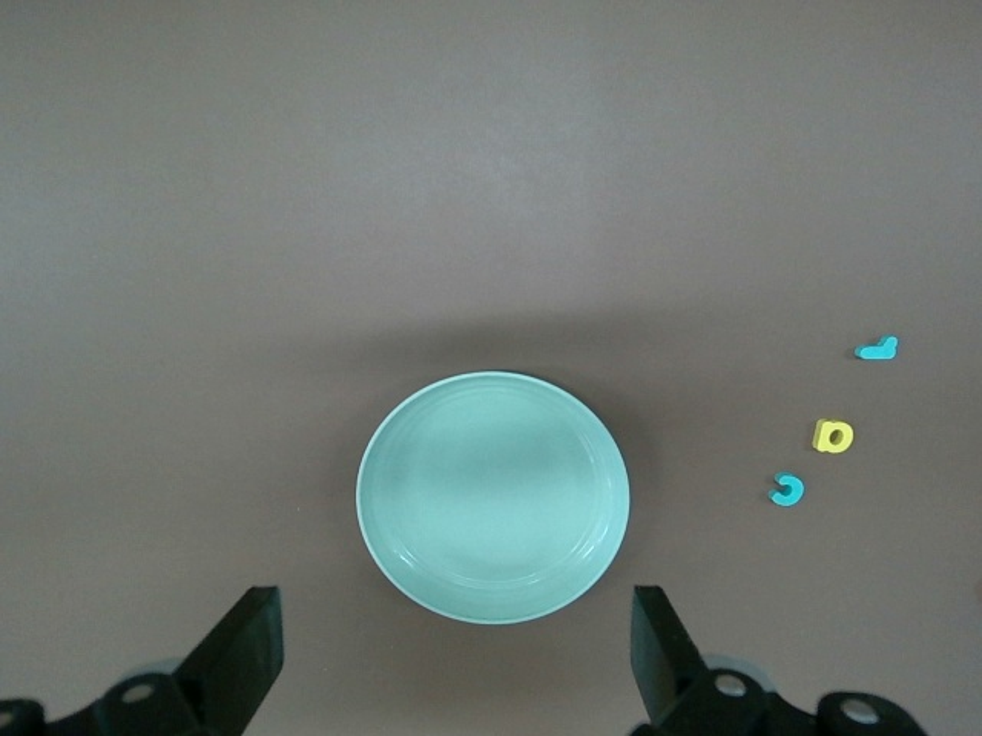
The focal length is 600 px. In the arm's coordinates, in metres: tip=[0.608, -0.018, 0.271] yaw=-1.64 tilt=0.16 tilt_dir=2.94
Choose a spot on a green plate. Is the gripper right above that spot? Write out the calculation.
Green plate: pixel (491, 497)
Going straight down, the gripper lands at: (488, 376)
Error right in the picture ≈ 0.001 m
Error up in the picture ≈ -0.100 m
Picture right, in the arm's axes = (cos(yaw), sin(yaw)) = (cos(-1.64), sin(-1.64)) = (-0.069, -0.998)
Picture up, in the arm's axes = (-sin(yaw), cos(yaw)) = (0.998, -0.069)
Move = error right × picture right + error up × picture up = 0.001 × (-0.069, -0.998) + (-0.100) × (0.998, -0.069) = (-0.100, 0.006) m
New position = tip + move = (0.608, -0.018) + (-0.100, 0.006) = (0.508, -0.012) m
Distance to move = √((-0.100)² + 0.006²) = 0.100 m
Lined up (within 0.02 m)? 0.100 ≥ 0.02, so no
